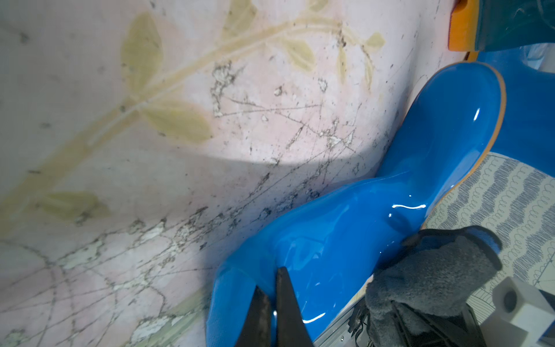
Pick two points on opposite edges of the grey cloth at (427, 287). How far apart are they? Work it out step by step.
Real size ≈ 14.0 cm
Edges: (370, 319), (491, 253)
Size in the image = sqrt((491 - 370)^2 + (319 - 253)^2) = 138 px
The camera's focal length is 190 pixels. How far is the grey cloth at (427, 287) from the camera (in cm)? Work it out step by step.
Depth = focal length * real size / size in the image = 190 * 14.0 / 138 = 19.3 cm
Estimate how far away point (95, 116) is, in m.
0.07
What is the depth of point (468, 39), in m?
0.25
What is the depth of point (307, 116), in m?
0.14
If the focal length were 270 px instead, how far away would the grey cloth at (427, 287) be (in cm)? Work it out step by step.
Depth = focal length * real size / size in the image = 270 * 14.0 / 138 = 27.4 cm
